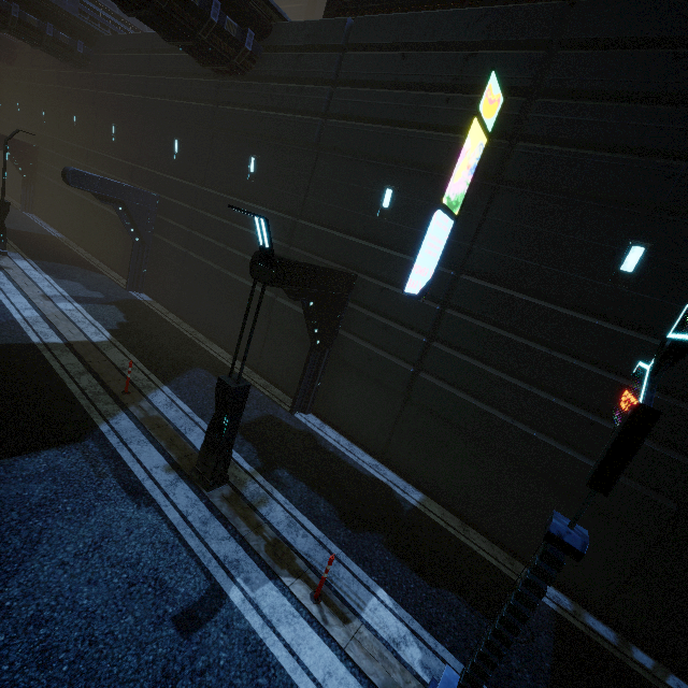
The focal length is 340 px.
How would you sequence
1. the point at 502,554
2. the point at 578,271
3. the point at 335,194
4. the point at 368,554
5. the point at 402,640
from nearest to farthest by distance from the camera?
1. the point at 402,640
2. the point at 368,554
3. the point at 578,271
4. the point at 502,554
5. the point at 335,194

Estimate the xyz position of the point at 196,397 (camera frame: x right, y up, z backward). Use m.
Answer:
(-4.48, -1.61, -10.43)

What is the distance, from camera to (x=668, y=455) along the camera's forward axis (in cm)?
672

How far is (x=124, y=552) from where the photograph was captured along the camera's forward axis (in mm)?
5562

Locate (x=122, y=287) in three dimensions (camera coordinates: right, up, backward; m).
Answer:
(-11.31, 2.88, -17.53)

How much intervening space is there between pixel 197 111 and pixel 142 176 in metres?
5.01

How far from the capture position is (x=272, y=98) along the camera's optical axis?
12156 millimetres

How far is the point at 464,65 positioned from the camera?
27.9 ft

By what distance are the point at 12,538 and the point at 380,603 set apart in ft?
19.7

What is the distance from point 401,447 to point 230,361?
24.4 ft

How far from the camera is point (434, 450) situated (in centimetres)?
959

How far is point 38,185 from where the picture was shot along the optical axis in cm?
2645

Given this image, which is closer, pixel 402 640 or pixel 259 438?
pixel 402 640

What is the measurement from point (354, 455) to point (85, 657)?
702cm

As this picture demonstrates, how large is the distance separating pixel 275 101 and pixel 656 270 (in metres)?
12.3

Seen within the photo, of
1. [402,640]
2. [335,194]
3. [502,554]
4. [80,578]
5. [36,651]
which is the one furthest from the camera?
[335,194]

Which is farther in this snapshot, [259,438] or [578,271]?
[259,438]

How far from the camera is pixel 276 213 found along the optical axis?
485 inches

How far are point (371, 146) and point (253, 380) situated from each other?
8654 millimetres

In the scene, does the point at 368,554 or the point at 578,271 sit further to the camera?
the point at 578,271

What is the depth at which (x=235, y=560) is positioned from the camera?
19.8 ft

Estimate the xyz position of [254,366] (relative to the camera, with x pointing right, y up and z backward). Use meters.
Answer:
(-3.55, -0.87, -13.61)

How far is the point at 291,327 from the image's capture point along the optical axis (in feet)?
39.7
